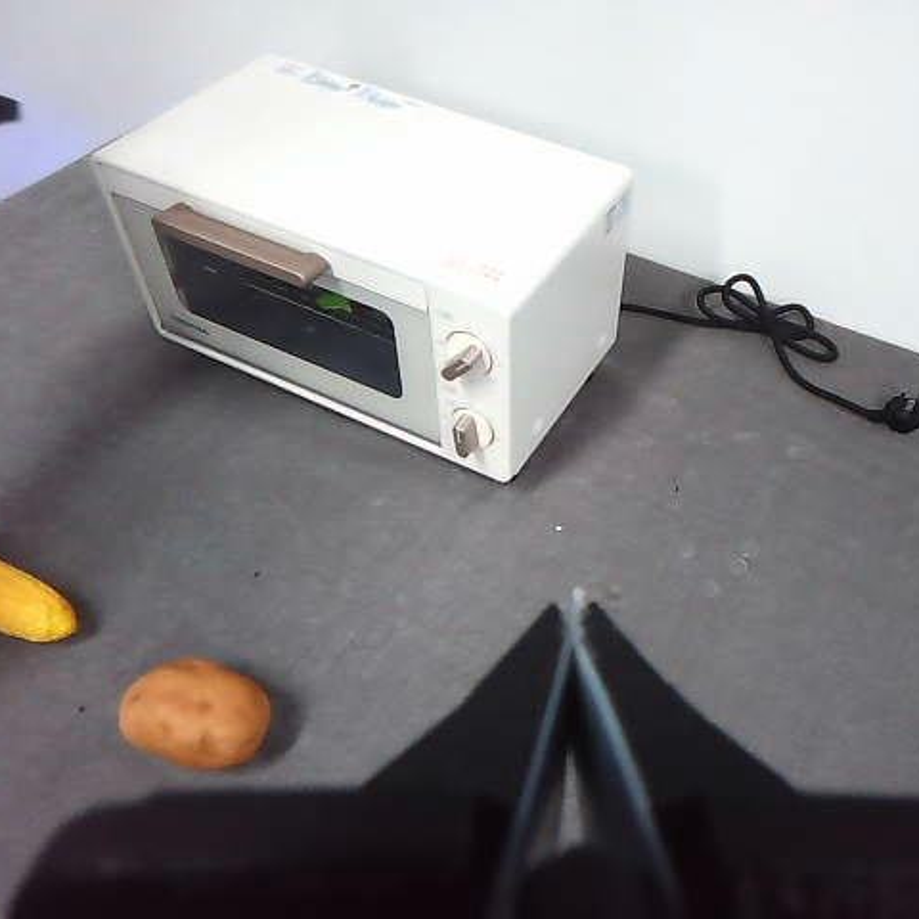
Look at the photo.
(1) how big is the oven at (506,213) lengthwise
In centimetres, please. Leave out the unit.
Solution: 42.3
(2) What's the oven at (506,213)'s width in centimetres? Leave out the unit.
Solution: 26.6
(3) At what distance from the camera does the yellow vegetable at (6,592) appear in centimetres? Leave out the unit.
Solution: 58.2
